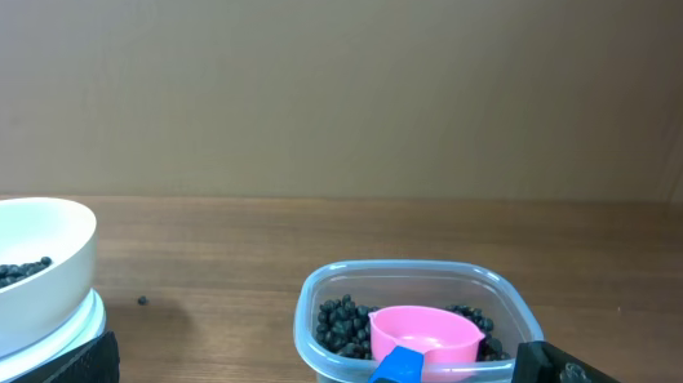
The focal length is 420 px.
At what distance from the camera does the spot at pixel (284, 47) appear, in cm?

55.8 cm

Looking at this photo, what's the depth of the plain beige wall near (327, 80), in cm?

57.6 cm

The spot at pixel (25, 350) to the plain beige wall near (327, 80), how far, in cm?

44.6 cm

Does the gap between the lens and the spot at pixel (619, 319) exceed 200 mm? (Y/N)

Y

